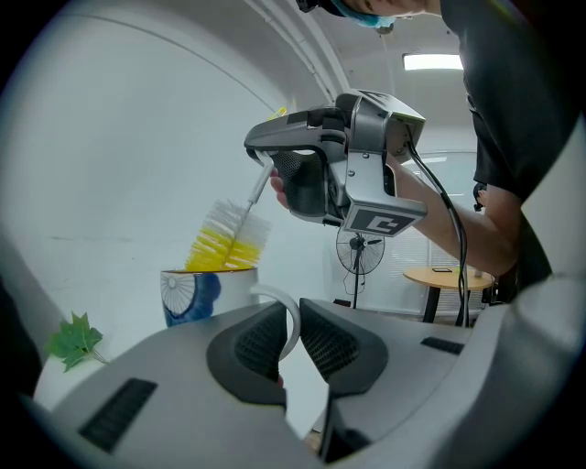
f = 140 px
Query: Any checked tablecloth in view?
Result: No.
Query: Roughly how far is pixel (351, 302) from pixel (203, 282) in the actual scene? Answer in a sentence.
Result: Taking depth into account, pixel (351, 302) and pixel (203, 282) are 1.889 m apart.
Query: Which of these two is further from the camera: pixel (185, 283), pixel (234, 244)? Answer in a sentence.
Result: Of pixel (185, 283) and pixel (234, 244), the one sitting further away is pixel (234, 244).
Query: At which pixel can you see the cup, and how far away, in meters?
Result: (197, 294), 0.075 m
